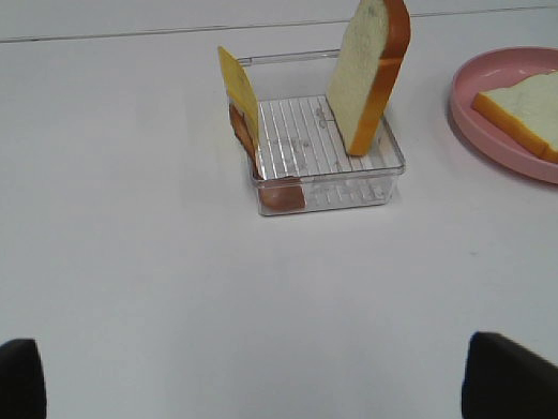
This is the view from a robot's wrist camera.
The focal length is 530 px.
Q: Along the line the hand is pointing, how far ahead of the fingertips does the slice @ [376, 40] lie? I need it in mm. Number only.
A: 392
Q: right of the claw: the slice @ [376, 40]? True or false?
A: true
